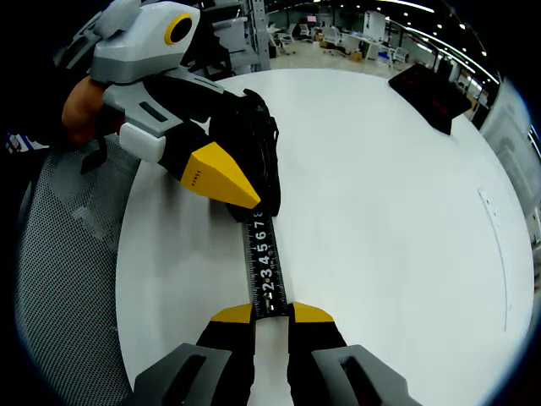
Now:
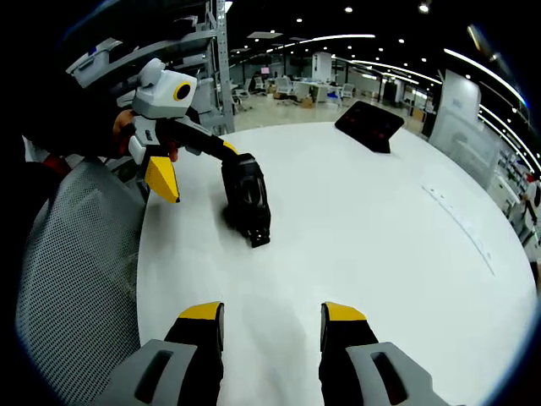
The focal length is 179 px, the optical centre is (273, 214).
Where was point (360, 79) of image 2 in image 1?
[414, 48]
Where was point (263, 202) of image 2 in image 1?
[268, 173]
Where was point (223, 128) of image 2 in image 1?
[257, 67]
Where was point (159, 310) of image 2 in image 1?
[129, 298]
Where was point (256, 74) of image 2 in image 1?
[301, 21]
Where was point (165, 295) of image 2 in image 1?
[136, 282]
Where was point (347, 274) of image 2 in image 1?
[364, 312]
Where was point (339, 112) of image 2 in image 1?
[390, 73]
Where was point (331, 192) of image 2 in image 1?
[376, 171]
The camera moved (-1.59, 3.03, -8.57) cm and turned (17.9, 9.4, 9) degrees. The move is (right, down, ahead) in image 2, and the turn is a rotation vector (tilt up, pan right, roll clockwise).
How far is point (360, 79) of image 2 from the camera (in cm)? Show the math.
Same point in image 1: (414, 48)
Lens distortion: too large to triangulate
Depth by eye: about 394.2 cm
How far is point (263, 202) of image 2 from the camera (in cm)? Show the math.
Same point in image 1: (268, 173)
Lens distortion: small
Without the rotation = (268, 173) rotated by (-17.9, -9.4, -9) degrees = (237, 233)
Parallax in y = 233 - 202 = 31 px
Pixels from centre = 233 - 214 = 19 px
Depth = (focal length * move down - pixels from centre * move ahead) / parallax = (179 * 3.03 - 19 * (-8.57)) / 31 = (542.37 - (-162.83)) / 31 = 705.2 / 31 = 22.7 cm
